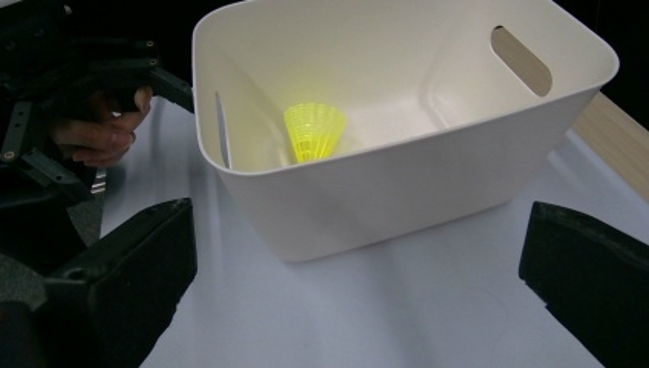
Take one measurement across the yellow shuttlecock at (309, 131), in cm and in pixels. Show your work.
Real size ≈ 6.3 cm
Opposite edges: (288, 137), (347, 121)
Apparent size = √((347 − 288)² + (137 − 121)²) = 61 px
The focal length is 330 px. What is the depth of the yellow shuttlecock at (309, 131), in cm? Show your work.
Distance from the camera = focal length × real size / apparent size = 330 × 6.3 / 61 = 34.1 cm
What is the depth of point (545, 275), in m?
0.074
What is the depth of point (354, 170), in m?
0.186
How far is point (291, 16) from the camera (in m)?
0.292
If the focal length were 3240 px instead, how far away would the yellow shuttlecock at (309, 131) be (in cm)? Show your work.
Distance from the camera = focal length × real size / apparent size = 3240 × 6.3 / 61 = 334.6 cm
